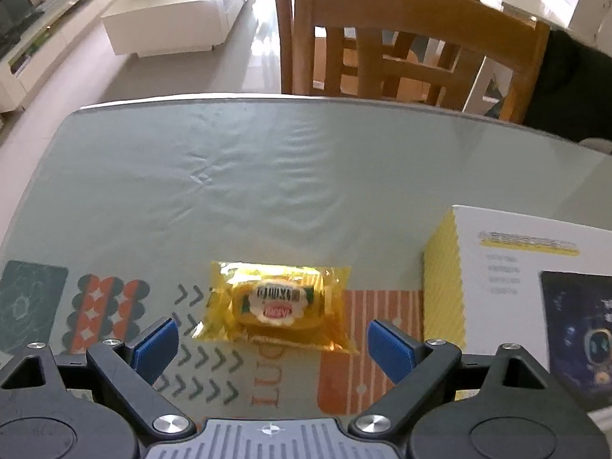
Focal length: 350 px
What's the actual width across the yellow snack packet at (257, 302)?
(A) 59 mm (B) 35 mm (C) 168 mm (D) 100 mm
A

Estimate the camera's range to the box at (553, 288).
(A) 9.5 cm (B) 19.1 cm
B

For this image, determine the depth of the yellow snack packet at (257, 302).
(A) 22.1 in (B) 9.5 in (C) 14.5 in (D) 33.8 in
B

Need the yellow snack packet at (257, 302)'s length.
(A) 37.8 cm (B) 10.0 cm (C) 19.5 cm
B

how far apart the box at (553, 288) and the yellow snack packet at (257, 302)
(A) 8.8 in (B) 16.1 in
A

